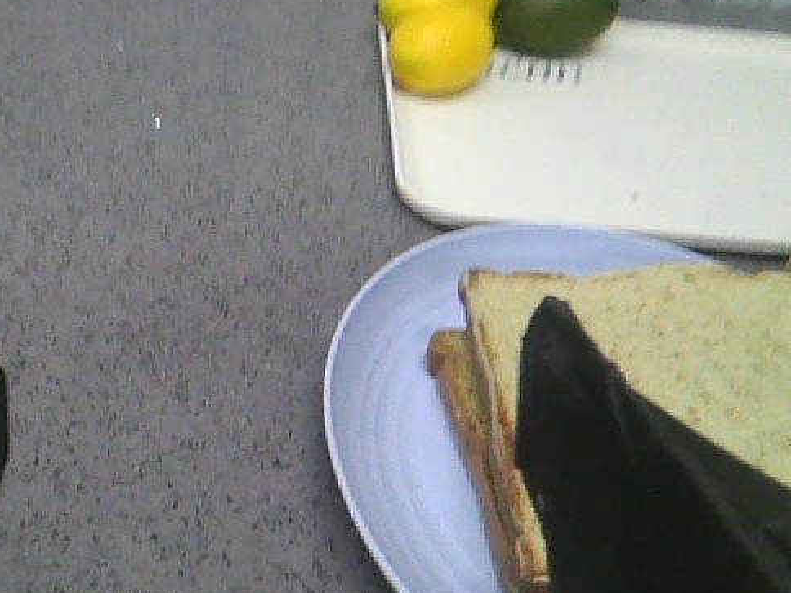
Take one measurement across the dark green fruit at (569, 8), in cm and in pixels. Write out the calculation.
True size ≈ 8.1 cm
Edges: (496, 8), (618, 8)
Size in pixels = 618 − 496 = 122 px
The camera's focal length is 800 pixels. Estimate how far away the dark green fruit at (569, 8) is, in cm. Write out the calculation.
Depth = focal length × true size / size in pixels = 800 × 8.1 / 122 = 53.1 cm
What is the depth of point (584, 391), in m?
0.090
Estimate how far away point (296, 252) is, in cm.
39.2
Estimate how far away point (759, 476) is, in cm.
7.2
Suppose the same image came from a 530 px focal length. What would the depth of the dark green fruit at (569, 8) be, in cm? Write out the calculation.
Depth = focal length × true size / size in pixels = 530 × 8.1 / 122 = 35.2 cm
